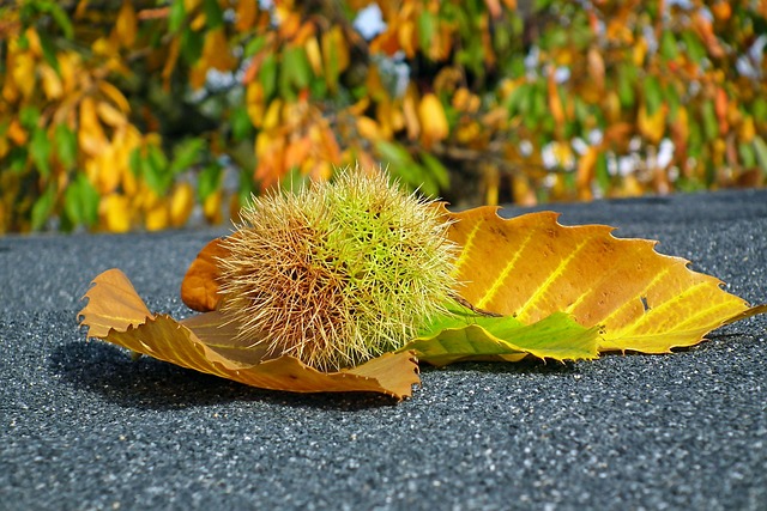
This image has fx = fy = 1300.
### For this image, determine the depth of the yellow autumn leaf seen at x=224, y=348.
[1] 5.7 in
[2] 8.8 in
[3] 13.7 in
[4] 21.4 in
3

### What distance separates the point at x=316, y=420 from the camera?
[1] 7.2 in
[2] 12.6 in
2

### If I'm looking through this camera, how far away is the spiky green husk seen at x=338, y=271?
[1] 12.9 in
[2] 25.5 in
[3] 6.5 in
1

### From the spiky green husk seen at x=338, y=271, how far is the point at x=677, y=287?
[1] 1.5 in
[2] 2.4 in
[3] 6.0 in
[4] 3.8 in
4

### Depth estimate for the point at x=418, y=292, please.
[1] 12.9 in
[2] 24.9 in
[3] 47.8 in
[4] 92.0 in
1

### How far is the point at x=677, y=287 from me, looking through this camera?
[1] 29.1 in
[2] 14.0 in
2

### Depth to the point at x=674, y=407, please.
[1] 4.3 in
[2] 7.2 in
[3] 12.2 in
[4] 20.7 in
3

